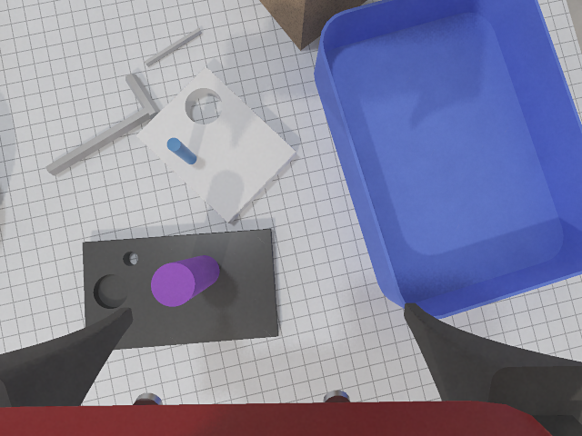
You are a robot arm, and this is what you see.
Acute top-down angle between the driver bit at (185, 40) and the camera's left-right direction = 34 deg
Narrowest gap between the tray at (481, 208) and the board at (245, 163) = 27mm
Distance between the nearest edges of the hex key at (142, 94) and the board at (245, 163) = 4mm
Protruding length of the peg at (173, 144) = 31mm
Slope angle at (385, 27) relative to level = 90 deg
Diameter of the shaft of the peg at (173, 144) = 7mm
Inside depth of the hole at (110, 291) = 5mm
